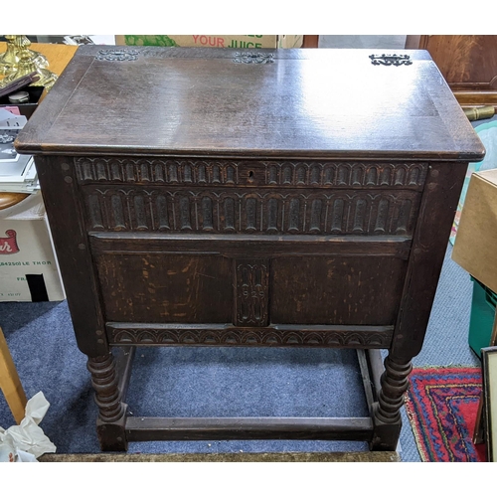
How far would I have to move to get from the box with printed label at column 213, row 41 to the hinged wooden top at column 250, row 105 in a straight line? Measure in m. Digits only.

0.5

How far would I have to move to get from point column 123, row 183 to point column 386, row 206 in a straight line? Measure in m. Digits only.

0.4

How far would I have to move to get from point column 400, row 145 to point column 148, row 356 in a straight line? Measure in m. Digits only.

0.9

